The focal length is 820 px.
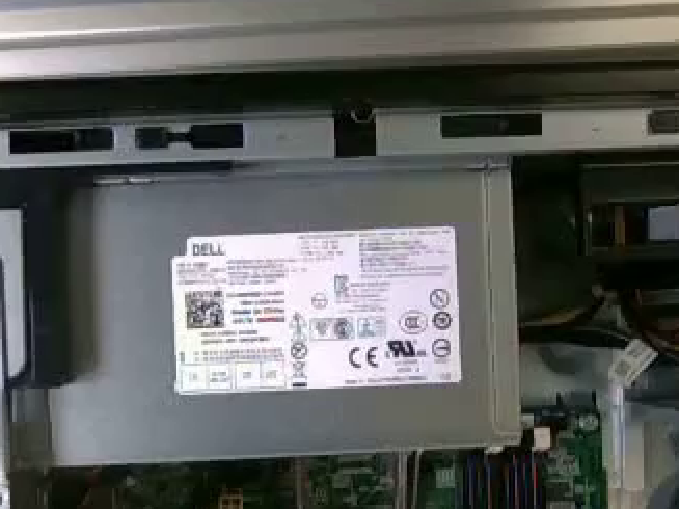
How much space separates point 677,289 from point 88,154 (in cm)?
23.0

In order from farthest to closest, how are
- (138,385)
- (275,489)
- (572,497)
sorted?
(572,497), (275,489), (138,385)

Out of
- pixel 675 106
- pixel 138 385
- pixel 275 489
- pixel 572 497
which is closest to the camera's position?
pixel 138 385

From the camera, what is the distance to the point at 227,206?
22.3 centimetres

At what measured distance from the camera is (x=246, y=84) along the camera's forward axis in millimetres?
218

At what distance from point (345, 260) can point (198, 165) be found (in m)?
0.048

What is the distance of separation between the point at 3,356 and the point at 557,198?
27.6 centimetres

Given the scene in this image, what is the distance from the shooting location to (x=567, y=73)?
0.757 ft

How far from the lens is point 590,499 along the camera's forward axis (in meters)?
0.382

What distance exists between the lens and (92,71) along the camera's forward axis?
37.2 centimetres

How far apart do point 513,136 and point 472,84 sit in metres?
0.017

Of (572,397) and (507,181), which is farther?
(572,397)

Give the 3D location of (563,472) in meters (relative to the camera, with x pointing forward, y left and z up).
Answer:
(0.381, -0.100, -0.099)

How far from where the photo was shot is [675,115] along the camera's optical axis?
0.769ft

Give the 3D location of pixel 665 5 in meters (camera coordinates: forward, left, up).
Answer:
(0.417, -0.148, 0.114)

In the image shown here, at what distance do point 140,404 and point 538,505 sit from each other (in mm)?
225

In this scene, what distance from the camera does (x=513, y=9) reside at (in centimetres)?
40.5

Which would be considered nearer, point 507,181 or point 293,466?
point 507,181

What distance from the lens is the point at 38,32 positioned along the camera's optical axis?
1.212 feet

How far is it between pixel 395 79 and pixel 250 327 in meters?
0.075

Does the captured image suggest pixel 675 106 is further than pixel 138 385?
Yes

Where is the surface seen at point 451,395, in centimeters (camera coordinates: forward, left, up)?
(22.9, -3.0, -3.9)

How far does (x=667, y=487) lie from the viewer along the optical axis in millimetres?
398
